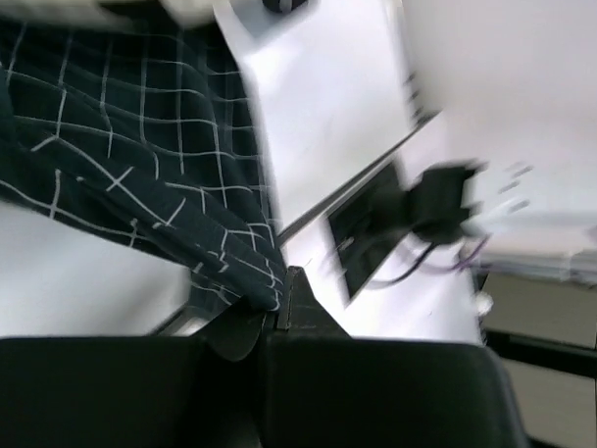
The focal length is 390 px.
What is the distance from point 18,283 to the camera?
22.8cm

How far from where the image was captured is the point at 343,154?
48.1 cm

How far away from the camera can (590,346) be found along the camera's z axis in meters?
2.118

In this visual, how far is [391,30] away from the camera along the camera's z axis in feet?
1.879

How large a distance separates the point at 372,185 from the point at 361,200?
34 mm

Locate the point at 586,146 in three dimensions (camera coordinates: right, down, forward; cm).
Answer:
(43.8, -11.8, 58.1)

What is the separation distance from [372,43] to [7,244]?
1.589ft

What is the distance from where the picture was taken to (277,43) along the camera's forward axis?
39.2cm

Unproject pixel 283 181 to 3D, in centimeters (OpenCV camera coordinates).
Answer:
(-1.5, -4.4, 40.0)

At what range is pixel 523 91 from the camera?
0.595 meters

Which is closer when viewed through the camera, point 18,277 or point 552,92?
point 18,277

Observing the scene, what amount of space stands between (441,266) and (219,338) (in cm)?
69.4

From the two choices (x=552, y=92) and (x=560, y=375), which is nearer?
(x=552, y=92)

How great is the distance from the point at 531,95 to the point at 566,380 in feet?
7.349

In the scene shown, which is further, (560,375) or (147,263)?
(560,375)

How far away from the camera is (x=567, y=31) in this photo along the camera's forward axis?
0.530 meters

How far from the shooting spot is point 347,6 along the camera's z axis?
1.594ft
